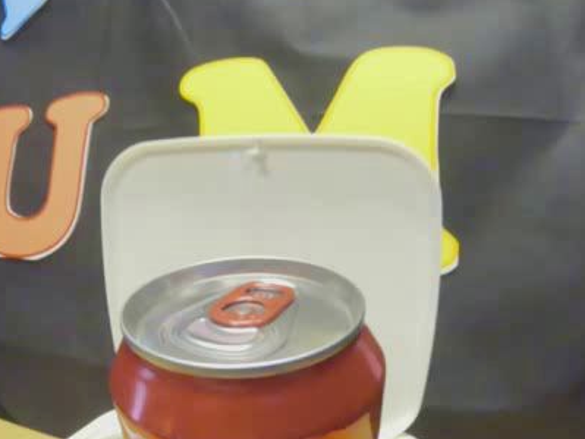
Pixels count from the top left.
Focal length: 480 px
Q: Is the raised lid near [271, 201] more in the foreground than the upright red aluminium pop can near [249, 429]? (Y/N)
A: N
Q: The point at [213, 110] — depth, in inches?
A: 23.4 inches
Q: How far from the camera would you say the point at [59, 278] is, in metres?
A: 0.651 metres
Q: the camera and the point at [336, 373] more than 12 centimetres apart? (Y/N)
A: N
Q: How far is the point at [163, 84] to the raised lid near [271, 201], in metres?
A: 0.462 metres
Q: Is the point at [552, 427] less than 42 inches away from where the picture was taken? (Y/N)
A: Y
